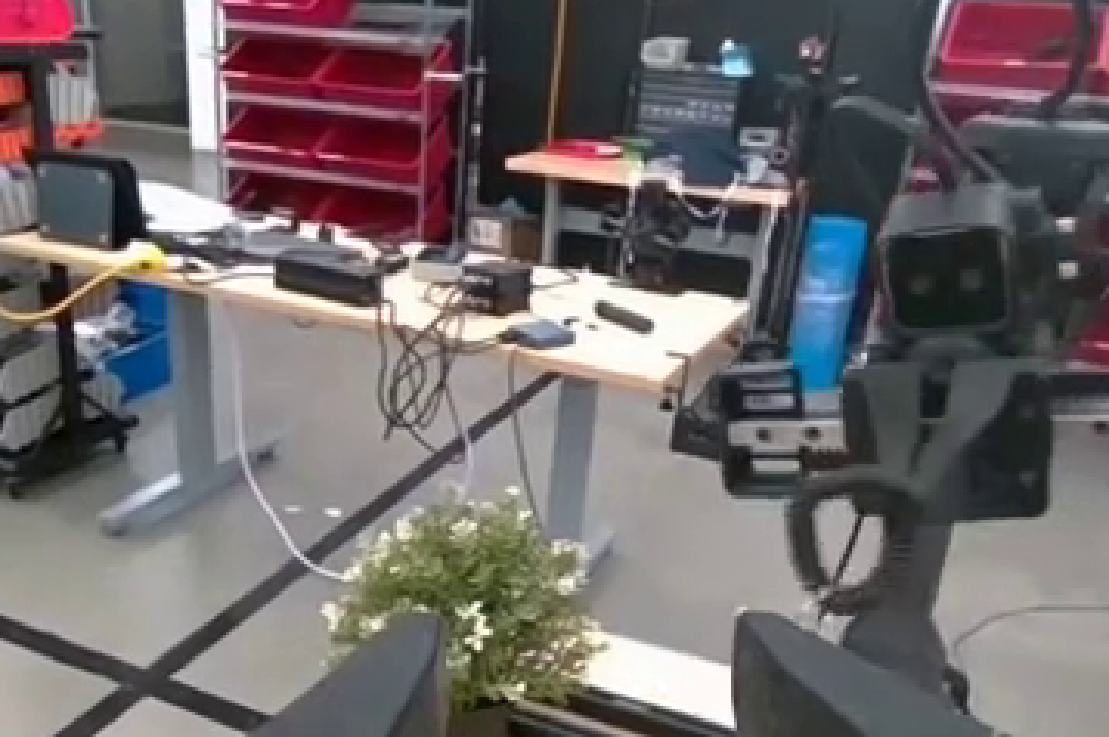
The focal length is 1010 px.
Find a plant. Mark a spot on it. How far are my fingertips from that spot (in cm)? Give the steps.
Where the fingertips would meet: pixel (596, 663), depth ≈ 11.0 cm
Plant: pixel (466, 562), depth ≈ 69.7 cm
Forward = object depth - fingertip depth = 69.7 - 11.0 = 58.7 cm
Right of the fingertips ≈ -3.6 cm
Down from the fingertips ≈ 3.2 cm
Straight-line distance = √(forward² + right² + down²) = √(58.7² + (-3.6)² + 3.2²) = 58.9 cm
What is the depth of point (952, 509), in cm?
36.1
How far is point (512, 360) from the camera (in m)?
2.069
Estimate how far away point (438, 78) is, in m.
4.996
